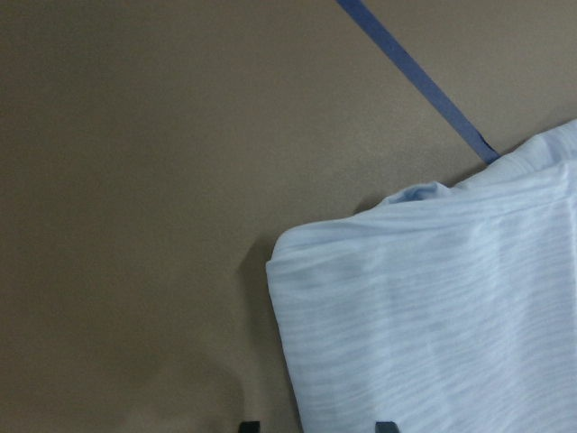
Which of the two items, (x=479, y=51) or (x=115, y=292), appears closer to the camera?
(x=115, y=292)

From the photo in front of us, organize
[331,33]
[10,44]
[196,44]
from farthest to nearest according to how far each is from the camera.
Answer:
[331,33], [196,44], [10,44]

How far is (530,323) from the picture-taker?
0.722 ft

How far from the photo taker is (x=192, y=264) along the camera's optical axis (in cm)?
15.7

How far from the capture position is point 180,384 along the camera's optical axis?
5.99 inches

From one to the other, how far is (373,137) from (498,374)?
0.133 meters

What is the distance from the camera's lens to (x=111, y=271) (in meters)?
0.146

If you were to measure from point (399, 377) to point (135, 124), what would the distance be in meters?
0.151

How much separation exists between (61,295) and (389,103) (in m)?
0.156

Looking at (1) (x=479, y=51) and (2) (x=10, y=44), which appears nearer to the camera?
(2) (x=10, y=44)

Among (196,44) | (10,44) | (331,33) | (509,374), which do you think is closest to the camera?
(10,44)

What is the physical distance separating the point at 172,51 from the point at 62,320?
104 mm

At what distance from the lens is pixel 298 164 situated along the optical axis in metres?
0.177

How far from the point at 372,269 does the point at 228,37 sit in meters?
0.113

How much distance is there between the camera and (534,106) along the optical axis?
23.2cm

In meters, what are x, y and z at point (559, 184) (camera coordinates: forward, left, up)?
(0.222, -0.143, 0.018)

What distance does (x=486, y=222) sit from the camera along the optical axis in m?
0.204

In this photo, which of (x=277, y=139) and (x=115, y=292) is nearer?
(x=115, y=292)

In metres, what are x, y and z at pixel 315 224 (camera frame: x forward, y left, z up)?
(0.173, -0.011, -0.002)

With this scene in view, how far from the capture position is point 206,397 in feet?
0.508

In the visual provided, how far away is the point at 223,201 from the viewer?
6.42 inches

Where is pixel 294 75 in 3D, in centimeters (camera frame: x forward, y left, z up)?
(17.9, -0.2, 6.1)

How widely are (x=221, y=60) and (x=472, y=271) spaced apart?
0.149m
